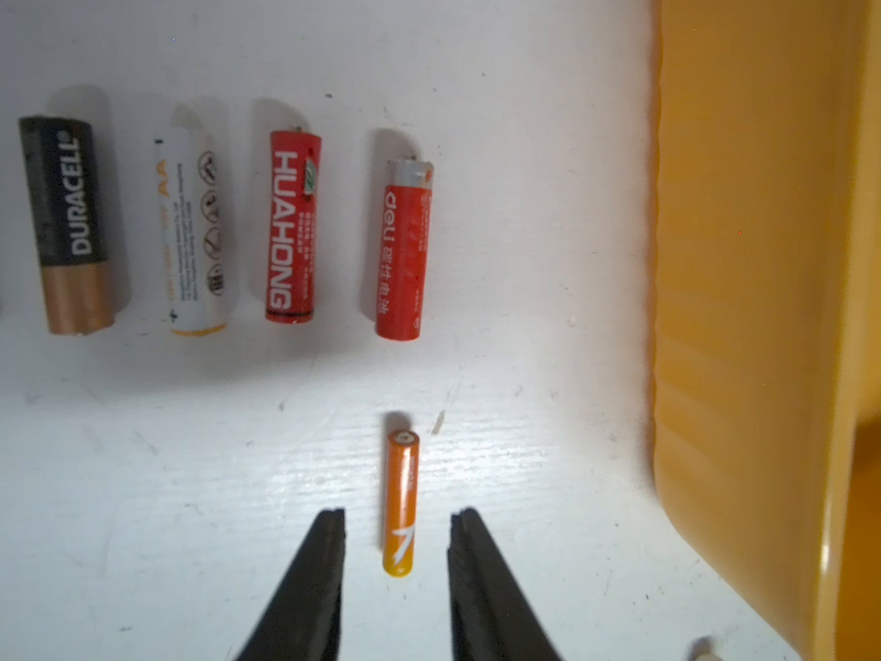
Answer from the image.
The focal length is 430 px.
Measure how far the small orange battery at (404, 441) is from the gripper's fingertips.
3.7 centimetres

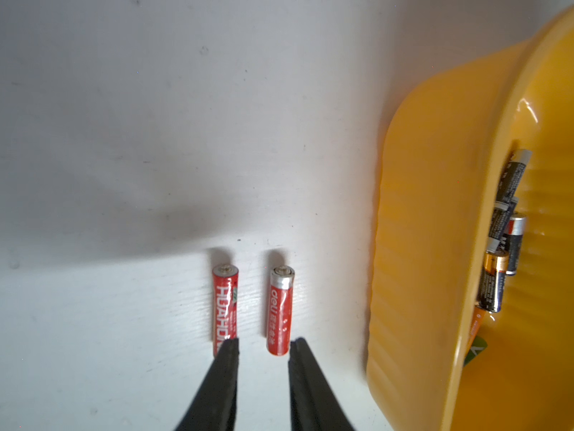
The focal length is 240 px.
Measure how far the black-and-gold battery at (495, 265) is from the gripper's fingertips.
20.0 centimetres

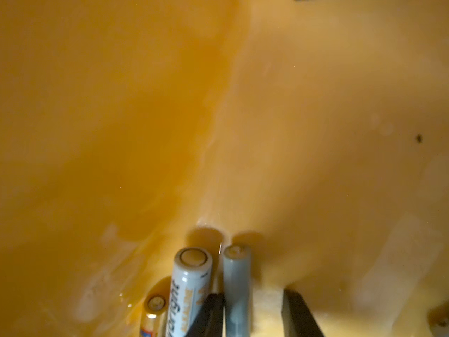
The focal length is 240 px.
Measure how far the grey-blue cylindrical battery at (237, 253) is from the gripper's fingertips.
2.4 centimetres

